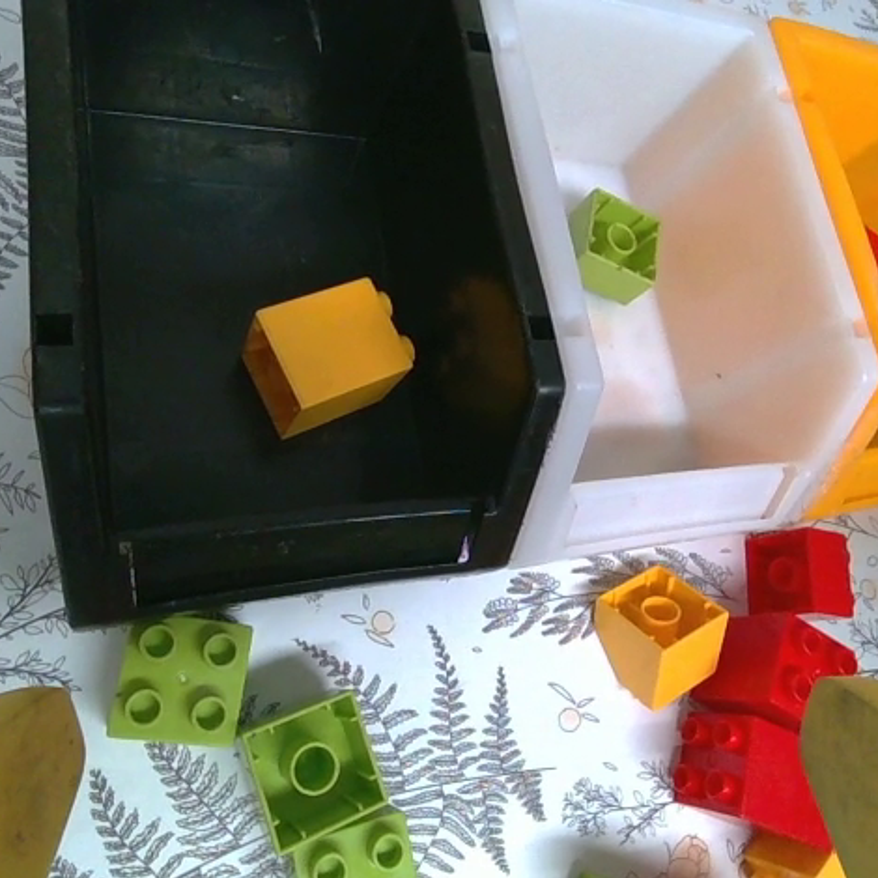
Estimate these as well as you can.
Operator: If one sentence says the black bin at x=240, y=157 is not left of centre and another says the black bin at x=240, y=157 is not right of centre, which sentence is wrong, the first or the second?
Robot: the first
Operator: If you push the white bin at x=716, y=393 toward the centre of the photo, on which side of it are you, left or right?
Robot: right
